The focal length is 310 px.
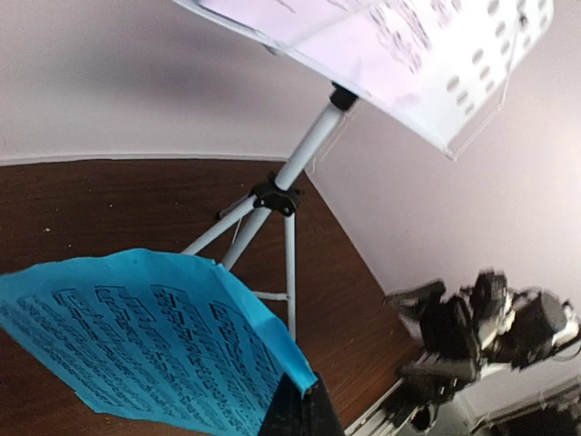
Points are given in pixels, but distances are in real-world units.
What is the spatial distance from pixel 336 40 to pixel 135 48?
486mm

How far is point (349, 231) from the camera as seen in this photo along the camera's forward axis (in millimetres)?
935

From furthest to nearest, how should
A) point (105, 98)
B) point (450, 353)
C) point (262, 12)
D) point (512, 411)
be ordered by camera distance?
point (512, 411) → point (105, 98) → point (450, 353) → point (262, 12)

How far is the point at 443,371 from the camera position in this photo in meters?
0.25

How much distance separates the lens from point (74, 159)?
52.8 centimetres

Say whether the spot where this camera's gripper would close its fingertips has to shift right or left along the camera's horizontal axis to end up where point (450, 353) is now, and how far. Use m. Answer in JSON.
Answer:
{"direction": "right", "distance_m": 0.168}

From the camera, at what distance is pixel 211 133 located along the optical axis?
28.65 inches

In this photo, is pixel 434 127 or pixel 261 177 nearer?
pixel 434 127

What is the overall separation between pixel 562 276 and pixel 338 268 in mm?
564

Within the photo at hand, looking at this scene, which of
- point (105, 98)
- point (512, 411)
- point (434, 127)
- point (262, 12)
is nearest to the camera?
point (262, 12)

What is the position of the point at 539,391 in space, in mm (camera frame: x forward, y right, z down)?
(539, 623, 425)

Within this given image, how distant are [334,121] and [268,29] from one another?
17.1 centimetres

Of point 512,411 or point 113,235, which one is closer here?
point 113,235

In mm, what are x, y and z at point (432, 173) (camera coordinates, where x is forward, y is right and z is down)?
(740, 351, -141)

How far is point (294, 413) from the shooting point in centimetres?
6.9

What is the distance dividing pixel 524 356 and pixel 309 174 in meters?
0.86

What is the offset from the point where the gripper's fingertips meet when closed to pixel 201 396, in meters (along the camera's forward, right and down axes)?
(0.048, -0.053, 0.038)

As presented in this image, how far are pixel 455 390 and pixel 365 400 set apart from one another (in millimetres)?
351

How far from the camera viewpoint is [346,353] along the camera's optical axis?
60.9 cm

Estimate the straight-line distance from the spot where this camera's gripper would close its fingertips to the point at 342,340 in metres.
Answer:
0.58

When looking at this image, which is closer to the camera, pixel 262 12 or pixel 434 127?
pixel 262 12

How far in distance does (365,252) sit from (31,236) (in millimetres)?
820

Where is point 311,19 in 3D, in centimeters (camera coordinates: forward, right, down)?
(13.4, 0.7, -10.7)

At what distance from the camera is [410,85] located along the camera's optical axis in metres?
0.22

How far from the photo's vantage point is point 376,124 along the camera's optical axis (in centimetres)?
84.6

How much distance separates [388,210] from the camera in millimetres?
849

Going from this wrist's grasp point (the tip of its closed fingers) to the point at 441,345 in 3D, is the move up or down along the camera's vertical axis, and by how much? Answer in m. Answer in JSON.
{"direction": "down", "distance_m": 0.086}
